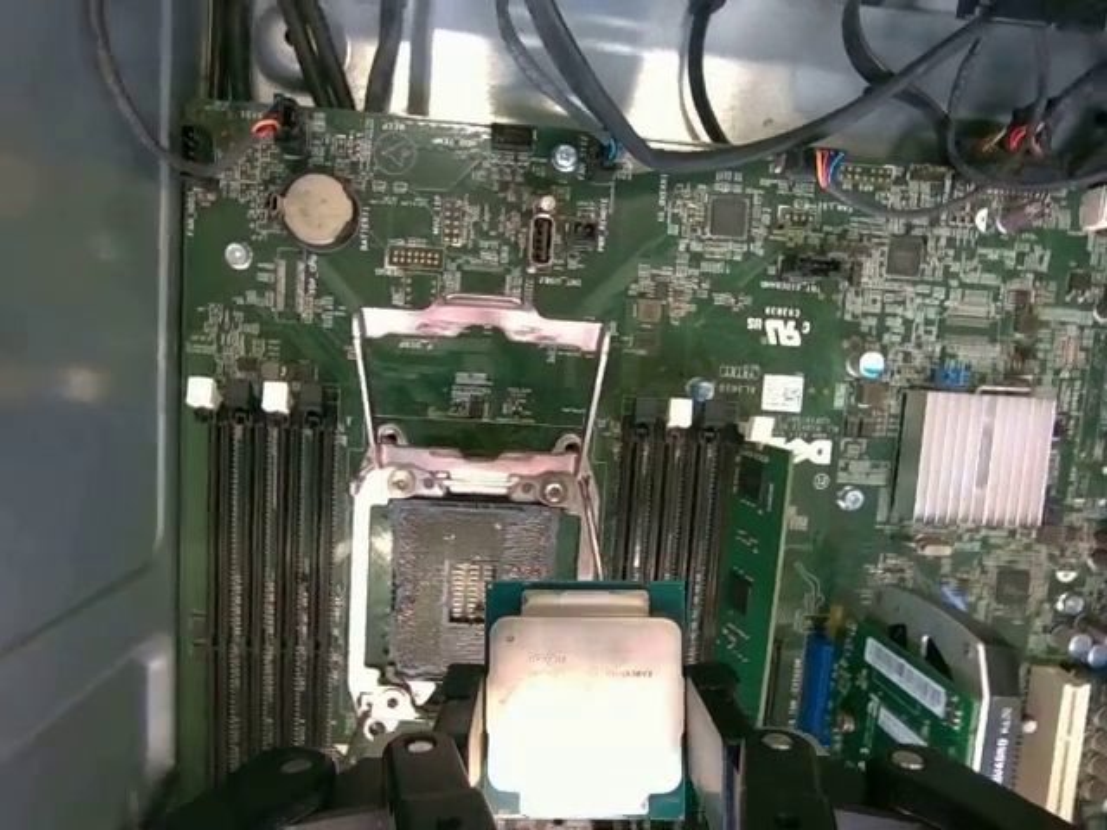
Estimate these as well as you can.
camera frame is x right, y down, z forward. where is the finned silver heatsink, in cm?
(13.4, 1.0, 21.2)

